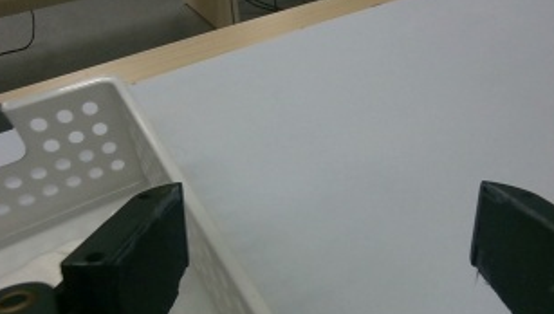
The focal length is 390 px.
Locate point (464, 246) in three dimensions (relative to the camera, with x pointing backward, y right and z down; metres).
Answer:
(-0.234, 0.117, 0.056)

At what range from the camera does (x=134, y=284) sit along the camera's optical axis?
0.237 feet

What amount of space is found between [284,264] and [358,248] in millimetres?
47

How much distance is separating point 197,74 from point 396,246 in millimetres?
260

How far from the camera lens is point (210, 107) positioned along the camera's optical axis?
0.354m

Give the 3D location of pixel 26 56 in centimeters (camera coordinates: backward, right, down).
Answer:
(-188.6, -115.8, -46.2)

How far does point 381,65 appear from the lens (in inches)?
15.56

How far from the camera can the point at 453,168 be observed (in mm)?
284

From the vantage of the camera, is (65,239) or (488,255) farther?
(65,239)

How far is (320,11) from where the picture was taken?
1.757ft

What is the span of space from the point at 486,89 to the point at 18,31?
7.679ft

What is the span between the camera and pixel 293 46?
43.1 cm

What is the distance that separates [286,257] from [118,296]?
0.175 metres

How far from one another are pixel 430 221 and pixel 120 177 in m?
0.215

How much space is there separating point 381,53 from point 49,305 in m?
0.403

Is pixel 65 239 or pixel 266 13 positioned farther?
pixel 266 13

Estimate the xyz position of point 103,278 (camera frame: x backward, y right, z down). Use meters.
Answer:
(-0.066, -0.029, 0.021)

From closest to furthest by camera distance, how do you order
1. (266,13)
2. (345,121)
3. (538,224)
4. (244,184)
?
(538,224) < (244,184) < (345,121) < (266,13)

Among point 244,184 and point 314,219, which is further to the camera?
point 244,184

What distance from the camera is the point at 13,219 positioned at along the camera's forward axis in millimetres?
258

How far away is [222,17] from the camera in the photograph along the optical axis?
1.858 meters

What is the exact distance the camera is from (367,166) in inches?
11.39

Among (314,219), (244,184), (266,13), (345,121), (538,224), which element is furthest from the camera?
(266,13)
